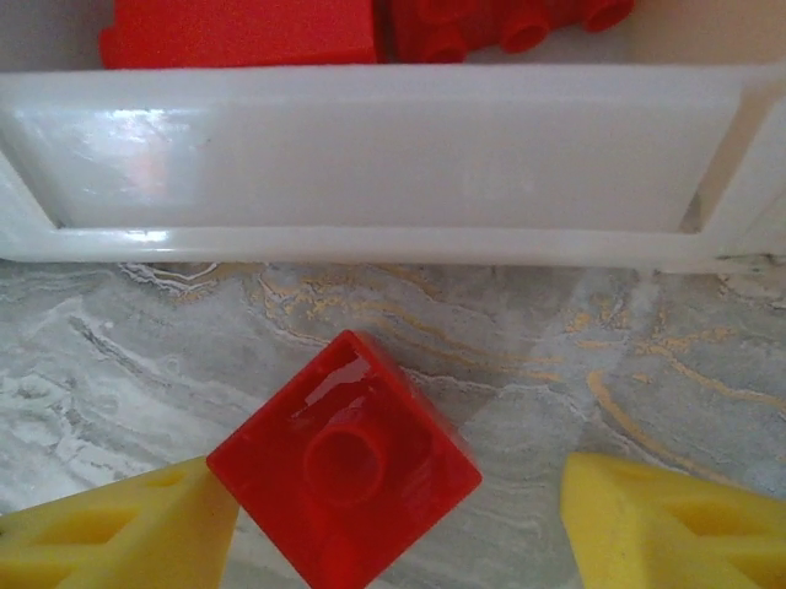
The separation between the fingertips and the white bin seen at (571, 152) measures 7 cm.
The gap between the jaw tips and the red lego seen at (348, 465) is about 2 cm.
